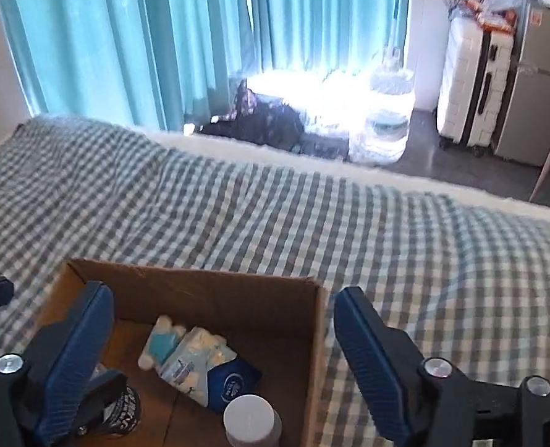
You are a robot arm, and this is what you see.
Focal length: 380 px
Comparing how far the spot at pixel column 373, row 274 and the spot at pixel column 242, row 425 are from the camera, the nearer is the spot at pixel column 242, row 425.
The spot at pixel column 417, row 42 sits one hundred eighty-three centimetres from the camera.
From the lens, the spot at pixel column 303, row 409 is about thirty centimetres away.
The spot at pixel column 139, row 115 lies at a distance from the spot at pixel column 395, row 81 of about one hundred five centimetres.
